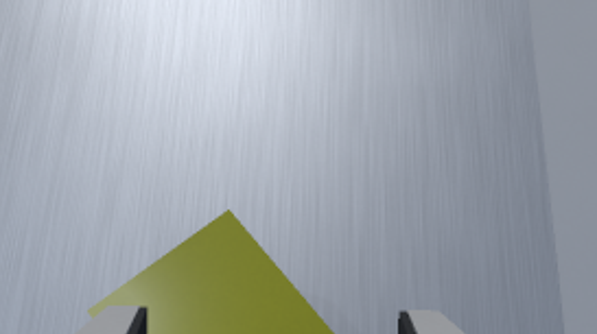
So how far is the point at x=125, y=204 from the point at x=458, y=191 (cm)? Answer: about 7.0 centimeters
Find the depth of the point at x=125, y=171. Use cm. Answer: about 18.5 centimeters
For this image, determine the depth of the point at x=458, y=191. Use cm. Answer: about 18.2 centimeters
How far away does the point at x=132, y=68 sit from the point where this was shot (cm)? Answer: about 19.8 centimeters
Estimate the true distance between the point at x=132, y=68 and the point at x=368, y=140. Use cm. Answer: about 5.7 centimeters
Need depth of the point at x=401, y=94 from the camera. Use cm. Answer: about 19.3 centimeters
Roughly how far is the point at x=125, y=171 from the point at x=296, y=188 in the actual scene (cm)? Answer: about 3.7 centimeters
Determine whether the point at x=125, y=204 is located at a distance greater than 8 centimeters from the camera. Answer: yes
